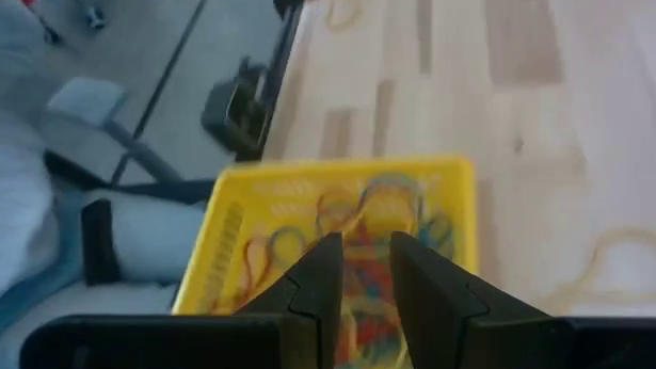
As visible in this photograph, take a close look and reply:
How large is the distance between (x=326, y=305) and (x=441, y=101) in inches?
9.05

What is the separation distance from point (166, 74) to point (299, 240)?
214.6cm

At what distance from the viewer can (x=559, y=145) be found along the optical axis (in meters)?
0.212

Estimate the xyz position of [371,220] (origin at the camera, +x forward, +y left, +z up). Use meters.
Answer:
(0.211, -0.027, -0.022)

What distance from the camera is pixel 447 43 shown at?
28.7cm

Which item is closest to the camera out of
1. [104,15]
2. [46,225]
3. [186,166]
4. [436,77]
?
[436,77]

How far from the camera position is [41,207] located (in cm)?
52.9

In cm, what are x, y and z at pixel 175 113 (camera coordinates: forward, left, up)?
(181.0, 79.2, 36.8)

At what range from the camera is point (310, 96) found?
12.35 inches

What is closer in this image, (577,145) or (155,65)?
(577,145)

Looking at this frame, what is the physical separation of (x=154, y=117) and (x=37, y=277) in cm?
145.7

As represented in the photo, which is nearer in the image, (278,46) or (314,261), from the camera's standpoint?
(314,261)

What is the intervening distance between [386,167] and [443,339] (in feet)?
0.406

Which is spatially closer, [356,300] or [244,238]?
[356,300]

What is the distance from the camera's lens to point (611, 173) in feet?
0.638

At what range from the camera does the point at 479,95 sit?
0.824 feet

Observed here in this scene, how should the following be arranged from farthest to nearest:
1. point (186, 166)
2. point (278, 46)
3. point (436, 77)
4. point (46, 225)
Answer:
point (186, 166) > point (46, 225) > point (278, 46) > point (436, 77)

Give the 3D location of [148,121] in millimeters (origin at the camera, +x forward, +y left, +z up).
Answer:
(1866, 960, 340)

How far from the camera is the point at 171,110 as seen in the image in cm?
184.3

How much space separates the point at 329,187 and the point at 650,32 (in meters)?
0.240

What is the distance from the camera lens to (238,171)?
219 mm

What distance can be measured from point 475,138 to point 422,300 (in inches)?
7.34

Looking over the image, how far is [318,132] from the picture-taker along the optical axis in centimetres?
28.8
